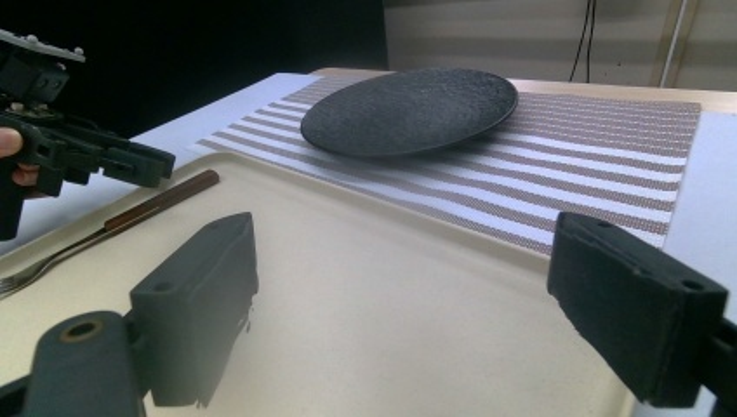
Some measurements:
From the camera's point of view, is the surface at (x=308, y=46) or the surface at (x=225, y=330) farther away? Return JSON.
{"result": "surface at (x=308, y=46)"}

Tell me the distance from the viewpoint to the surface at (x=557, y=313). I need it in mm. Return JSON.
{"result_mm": 174}

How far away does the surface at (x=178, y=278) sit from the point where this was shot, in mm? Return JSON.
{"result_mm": 66}

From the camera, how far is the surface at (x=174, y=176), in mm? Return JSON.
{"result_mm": 360}

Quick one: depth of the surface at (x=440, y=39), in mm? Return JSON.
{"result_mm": 1541}

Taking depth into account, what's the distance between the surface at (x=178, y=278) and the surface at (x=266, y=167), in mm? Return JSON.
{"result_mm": 278}

